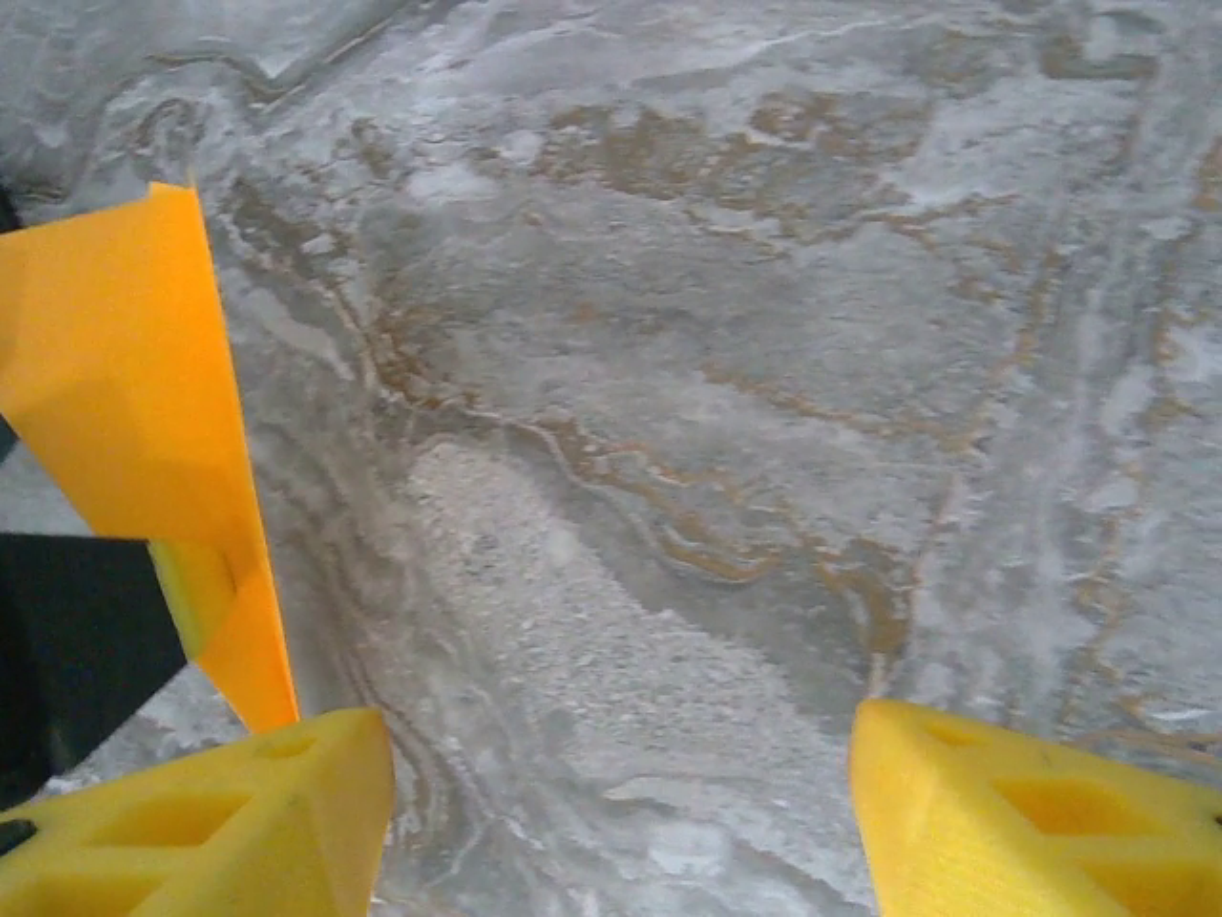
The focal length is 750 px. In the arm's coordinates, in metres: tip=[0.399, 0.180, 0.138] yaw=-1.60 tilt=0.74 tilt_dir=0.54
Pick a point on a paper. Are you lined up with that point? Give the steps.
Paper: pixel (144, 363)
Where the gripper would land if it went straight down: (814, 653)
Gap right in the image ≈ -0.178 m
Gap up in the image ≈ 0.086 m
Image right, in the arm's axes = (cos(yaw), sin(yaw)) = (cos(-1.60), sin(-1.60)) = (-0.029, -1.000)
Image up, in the arm's axes = (-sin(yaw), cos(yaw)) = (1.000, -0.029)
Move = gap right × image right + gap up × image up = -0.178 × (-0.029, -1.000) + 0.086 × (1.000, -0.029) = (0.091, 0.176) m
Goal = tip + move = (0.399, 0.180) + (0.091, 0.176) = (0.490, 0.356) m
Distance to move = √(0.091² + 0.176²) = 0.198 m
Lined up (within 0.02 m)? 0.198 ≥ 0.02, so no
